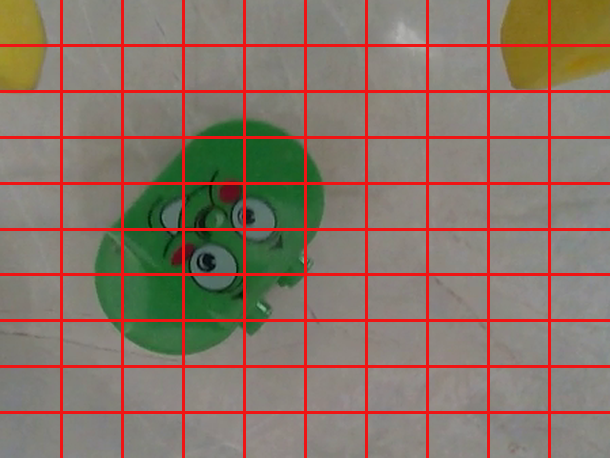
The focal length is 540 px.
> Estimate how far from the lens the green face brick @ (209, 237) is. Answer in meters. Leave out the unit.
0.126
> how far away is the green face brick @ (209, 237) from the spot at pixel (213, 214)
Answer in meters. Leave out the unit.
0.006
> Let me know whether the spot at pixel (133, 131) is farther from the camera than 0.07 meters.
yes
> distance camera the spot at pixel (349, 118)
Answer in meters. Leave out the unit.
0.170
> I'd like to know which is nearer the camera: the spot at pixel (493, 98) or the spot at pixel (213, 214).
spot at pixel (213, 214)
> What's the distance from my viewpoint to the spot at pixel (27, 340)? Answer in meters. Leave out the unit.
0.146
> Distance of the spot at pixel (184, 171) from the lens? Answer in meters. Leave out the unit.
0.128
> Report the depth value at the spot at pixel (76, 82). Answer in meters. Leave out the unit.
0.156
